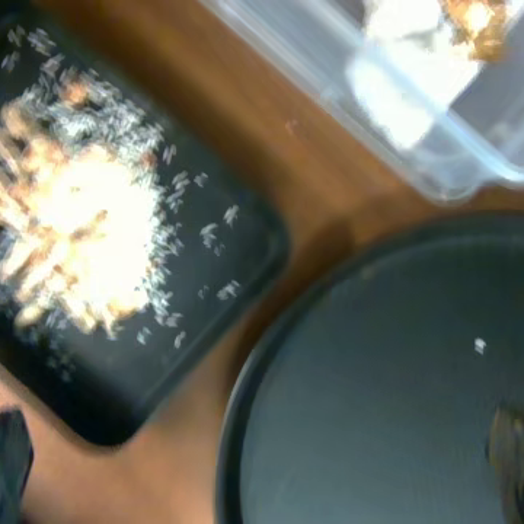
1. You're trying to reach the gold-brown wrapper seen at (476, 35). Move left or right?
Should be right.
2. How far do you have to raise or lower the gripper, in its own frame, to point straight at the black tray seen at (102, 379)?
You'd move 139mm down.
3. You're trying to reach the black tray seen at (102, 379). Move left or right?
Should be left.
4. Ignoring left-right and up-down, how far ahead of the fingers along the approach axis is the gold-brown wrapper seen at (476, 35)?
The gold-brown wrapper seen at (476, 35) is 246mm ahead.
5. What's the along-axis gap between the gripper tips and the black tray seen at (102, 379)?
182mm from the fingertips.
